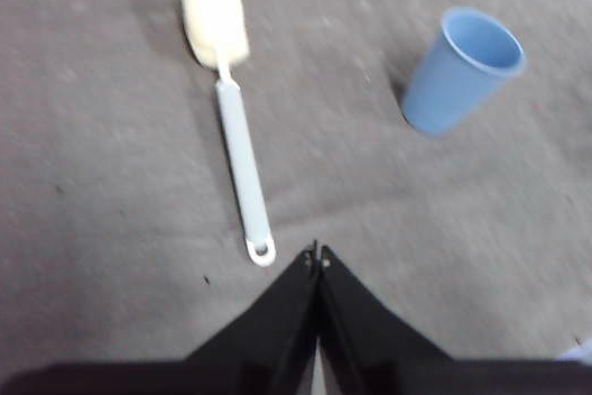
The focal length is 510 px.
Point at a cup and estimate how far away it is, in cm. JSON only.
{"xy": [460, 73], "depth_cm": 43.6}
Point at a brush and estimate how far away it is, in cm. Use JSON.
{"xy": [236, 130], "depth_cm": 41.5}
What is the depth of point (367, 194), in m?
0.453
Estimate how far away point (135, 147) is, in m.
0.401
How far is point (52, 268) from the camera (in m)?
0.329
